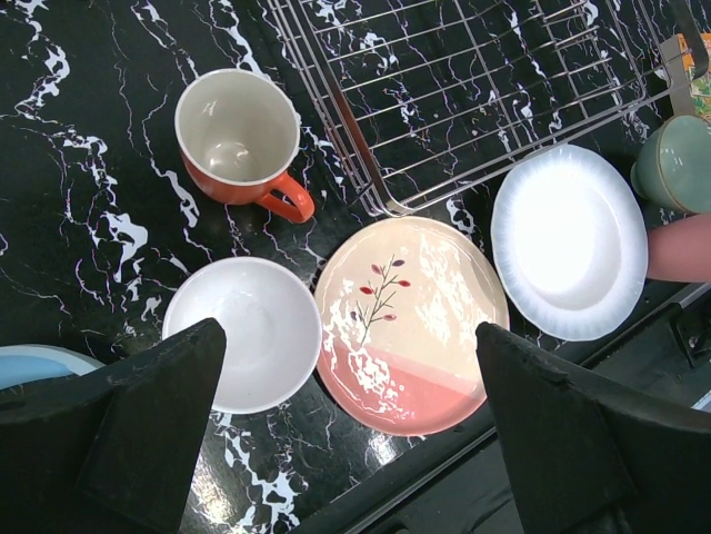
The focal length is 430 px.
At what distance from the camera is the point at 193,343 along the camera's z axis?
0.118 metres

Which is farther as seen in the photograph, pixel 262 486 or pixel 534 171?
pixel 534 171

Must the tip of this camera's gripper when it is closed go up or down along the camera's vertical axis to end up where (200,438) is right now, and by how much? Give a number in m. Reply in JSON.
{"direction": "down", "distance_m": 0.029}

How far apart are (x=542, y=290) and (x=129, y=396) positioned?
44.6 cm

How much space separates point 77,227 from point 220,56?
0.646 ft

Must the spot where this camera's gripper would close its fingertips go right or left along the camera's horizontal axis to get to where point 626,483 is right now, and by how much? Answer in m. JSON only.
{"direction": "right", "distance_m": 0.045}

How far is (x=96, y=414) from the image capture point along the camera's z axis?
0.074 metres

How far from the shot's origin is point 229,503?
14.27 inches

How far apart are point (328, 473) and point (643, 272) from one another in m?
0.404

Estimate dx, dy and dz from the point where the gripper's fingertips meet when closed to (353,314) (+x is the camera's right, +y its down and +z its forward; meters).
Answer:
(-0.001, 0.021, 0.256)

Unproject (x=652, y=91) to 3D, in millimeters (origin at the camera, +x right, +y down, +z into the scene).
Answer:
(396, -240, 574)

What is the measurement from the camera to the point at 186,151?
27.8 cm

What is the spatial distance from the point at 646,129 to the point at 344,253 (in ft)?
1.491

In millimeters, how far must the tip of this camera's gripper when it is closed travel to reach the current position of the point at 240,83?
231

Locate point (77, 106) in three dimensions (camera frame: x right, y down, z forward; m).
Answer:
(-0.231, -0.136, 0.354)

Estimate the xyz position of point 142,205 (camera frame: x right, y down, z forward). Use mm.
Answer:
(-181, -55, 362)

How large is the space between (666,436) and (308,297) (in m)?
0.295

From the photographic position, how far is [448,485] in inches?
16.78

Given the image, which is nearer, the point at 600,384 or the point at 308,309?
the point at 600,384

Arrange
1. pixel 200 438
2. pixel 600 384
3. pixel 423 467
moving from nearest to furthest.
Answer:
pixel 600 384 → pixel 200 438 → pixel 423 467

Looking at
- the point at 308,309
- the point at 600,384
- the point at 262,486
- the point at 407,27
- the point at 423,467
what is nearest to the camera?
the point at 600,384

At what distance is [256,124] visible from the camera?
1.120 ft

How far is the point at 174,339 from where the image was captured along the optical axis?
115 mm

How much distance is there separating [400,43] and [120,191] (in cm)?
31.5

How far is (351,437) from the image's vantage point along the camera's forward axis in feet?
1.316

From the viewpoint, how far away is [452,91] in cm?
47.2

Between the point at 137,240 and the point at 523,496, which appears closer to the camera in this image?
the point at 523,496
